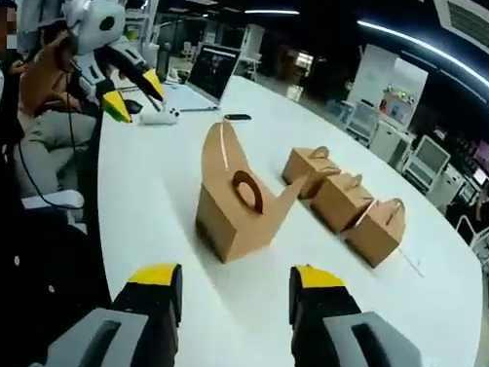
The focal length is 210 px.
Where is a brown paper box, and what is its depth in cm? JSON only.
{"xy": [241, 215], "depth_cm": 26.0}
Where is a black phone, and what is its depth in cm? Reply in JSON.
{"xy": [246, 116], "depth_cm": 79.8}
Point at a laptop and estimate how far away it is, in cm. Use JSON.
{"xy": [216, 61], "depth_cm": 82.0}
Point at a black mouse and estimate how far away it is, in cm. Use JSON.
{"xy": [134, 106], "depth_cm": 63.3}
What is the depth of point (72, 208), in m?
0.420
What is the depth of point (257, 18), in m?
4.498
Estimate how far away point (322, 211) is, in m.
0.413
